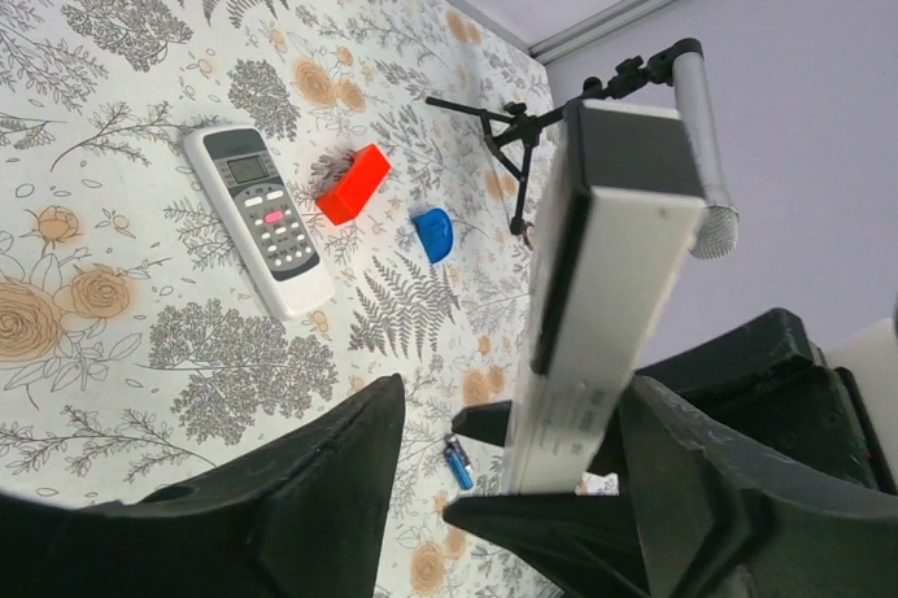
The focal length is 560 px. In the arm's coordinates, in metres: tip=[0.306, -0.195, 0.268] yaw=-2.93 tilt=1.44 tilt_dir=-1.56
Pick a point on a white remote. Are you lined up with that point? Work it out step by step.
White remote: at (226, 148)
Where the gripper would land if it went straight down: (85, 476)
Error right in the image ≈ 0.008 m
Error up in the image ≈ 0.207 m
Image right, in the arm's axes = (cos(yaw), sin(yaw)) = (cos(-2.93), sin(-2.93)) = (-0.978, -0.210)
Image up, in the arm's axes = (-sin(yaw), cos(yaw)) = (0.210, -0.978)
Move = error right × image right + error up × image up = 0.008 × (-0.978, -0.210) + 0.207 × (0.210, -0.978) = (0.036, -0.204) m
New position = tip + move = (0.306, -0.195) + (0.036, -0.204) = (0.342, -0.399) m
Distance to move = √(0.036² + (-0.204)²) = 0.207 m
Lined up (within 0.02 m)? 0.207 ≥ 0.02, so no
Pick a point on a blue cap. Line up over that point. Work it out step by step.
Blue cap: at (432, 221)
Where the gripper would land if it went straight down: (85, 476)
Error right in the image ≈ 0.205 m
Error up in the image ≈ 0.270 m
Image right, in the arm's axes = (cos(yaw), sin(yaw)) = (cos(-2.93), sin(-2.93)) = (-0.978, -0.210)
Image up, in the arm's axes = (-sin(yaw), cos(yaw)) = (0.210, -0.978)
Move = error right × image right + error up × image up = 0.205 × (-0.978, -0.210) + 0.270 × (0.210, -0.978) = (-0.144, -0.307) m
New position = tip + move = (0.306, -0.195) + (-0.144, -0.307) = (0.162, -0.502) m
Distance to move = √((-0.144)² + (-0.307)²) = 0.339 m
Lined up before moving (within 0.02 m)? 0.339 ≥ 0.02, so no
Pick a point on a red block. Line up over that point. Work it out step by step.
Red block: at (341, 201)
Where the gripper would land if it went straight down: (85, 476)
Error right in the image ≈ 0.097 m
Error up in the image ≈ 0.220 m
Image right, in the arm's axes = (cos(yaw), sin(yaw)) = (cos(-2.93), sin(-2.93)) = (-0.978, -0.210)
Image up, in the arm's axes = (-sin(yaw), cos(yaw)) = (0.210, -0.978)
Move = error right × image right + error up × image up = 0.097 × (-0.978, -0.210) + 0.220 × (0.210, -0.978) = (-0.049, -0.236) m
New position = tip + move = (0.306, -0.195) + (-0.049, -0.236) = (0.257, -0.431) m
Distance to move = √((-0.049)² + (-0.236)²) = 0.241 m
Lined up before moving (within 0.02 m)? 0.241 ≥ 0.02, so no
